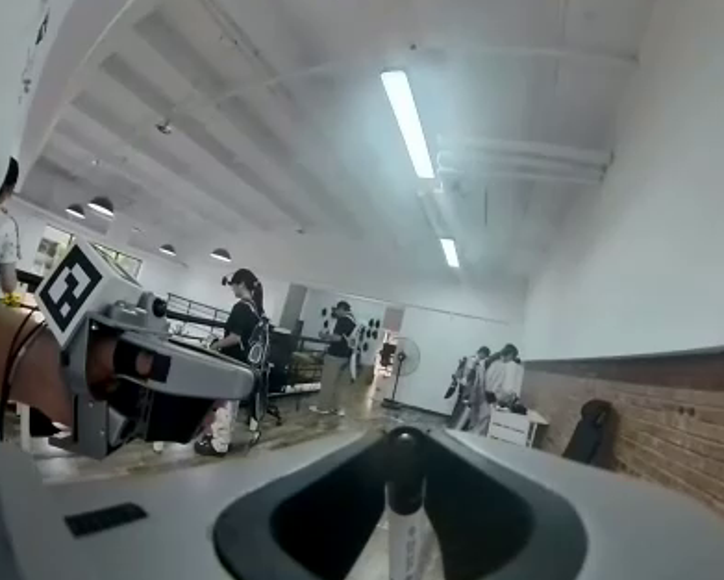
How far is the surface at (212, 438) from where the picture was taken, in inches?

80.0 in.

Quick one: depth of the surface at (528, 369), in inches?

161.5 in.

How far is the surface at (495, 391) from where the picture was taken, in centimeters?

255.3 cm.

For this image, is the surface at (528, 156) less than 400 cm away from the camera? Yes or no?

Yes.

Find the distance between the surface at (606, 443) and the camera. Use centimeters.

114.5 cm.

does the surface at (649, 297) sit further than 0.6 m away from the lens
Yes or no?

Yes.

